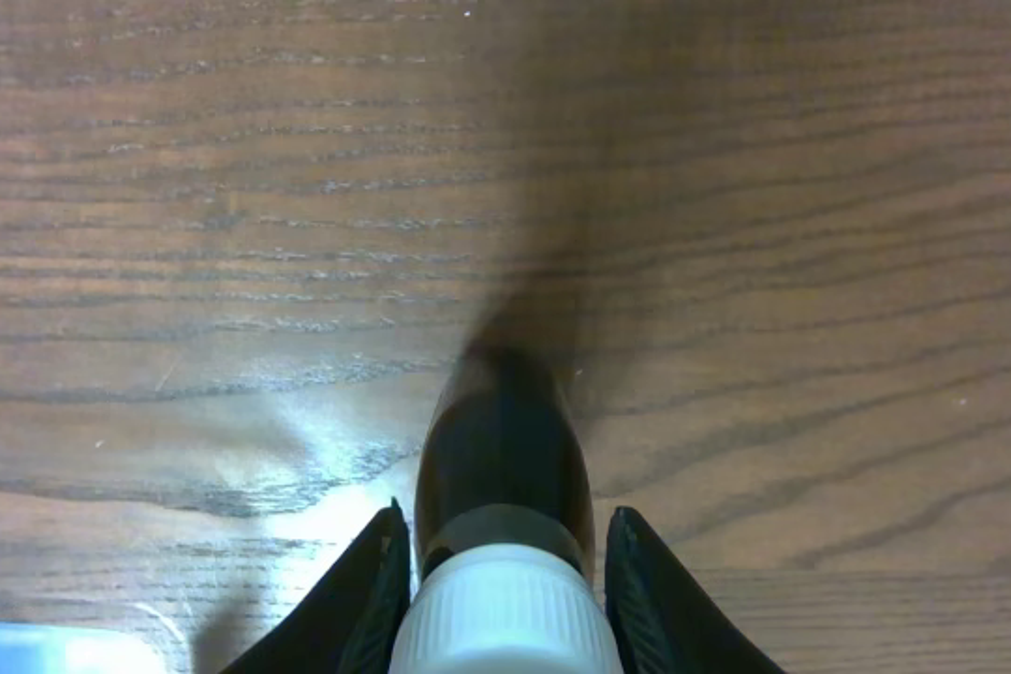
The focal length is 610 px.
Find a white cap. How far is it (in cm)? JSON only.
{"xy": [504, 616], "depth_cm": 6.9}
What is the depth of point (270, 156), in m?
0.164
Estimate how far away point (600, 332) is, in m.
0.174
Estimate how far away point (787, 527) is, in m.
0.185
